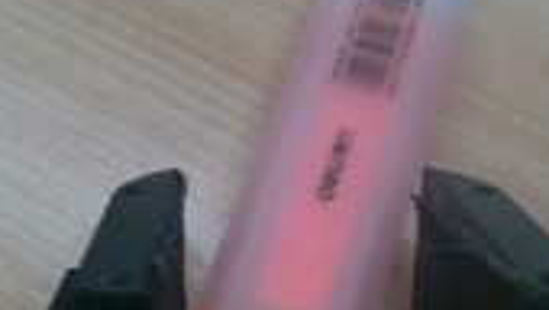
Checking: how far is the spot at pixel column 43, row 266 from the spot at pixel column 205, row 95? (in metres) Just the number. 0.041
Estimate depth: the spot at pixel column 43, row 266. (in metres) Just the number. 0.111
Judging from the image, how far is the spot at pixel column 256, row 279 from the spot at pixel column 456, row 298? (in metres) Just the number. 0.028
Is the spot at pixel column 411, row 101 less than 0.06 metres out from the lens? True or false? false
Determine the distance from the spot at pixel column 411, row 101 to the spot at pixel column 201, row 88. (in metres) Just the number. 0.038
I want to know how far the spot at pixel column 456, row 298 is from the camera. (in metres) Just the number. 0.081
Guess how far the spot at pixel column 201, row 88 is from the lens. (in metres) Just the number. 0.127
